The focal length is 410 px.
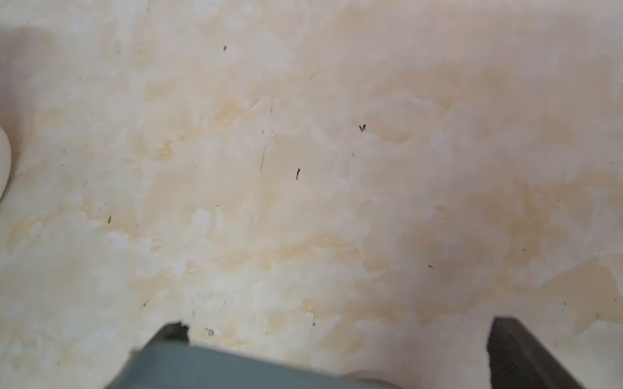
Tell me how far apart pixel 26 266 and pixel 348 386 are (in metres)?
0.307

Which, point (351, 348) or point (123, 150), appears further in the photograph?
point (123, 150)

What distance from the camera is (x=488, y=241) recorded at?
8.64 inches

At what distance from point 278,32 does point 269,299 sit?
16.6cm

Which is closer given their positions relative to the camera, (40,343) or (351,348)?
(351,348)

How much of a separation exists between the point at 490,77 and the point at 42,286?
0.308 m

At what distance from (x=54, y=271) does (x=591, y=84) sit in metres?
0.347

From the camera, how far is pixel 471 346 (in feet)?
0.696

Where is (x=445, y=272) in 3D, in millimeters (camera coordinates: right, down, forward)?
(71, 36, 222)

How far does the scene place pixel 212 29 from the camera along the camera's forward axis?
302 millimetres

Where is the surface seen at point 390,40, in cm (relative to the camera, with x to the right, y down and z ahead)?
(5.3, -9.5, 26.0)

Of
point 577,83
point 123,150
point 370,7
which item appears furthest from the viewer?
point 123,150

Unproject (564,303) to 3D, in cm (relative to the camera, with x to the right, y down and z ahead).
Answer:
(12.4, 4.8, 20.5)

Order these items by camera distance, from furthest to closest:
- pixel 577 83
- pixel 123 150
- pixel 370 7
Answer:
1. pixel 123 150
2. pixel 370 7
3. pixel 577 83

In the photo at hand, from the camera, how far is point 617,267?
20.1 centimetres

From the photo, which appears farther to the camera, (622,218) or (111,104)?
(111,104)

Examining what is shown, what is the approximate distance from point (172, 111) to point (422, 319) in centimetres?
20.5

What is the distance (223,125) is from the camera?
10.99 inches

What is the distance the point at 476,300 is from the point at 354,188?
84 mm

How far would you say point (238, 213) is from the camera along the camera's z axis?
0.262 meters

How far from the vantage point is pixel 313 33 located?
27.7cm

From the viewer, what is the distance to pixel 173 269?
0.266 meters

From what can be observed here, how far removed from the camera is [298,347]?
235mm
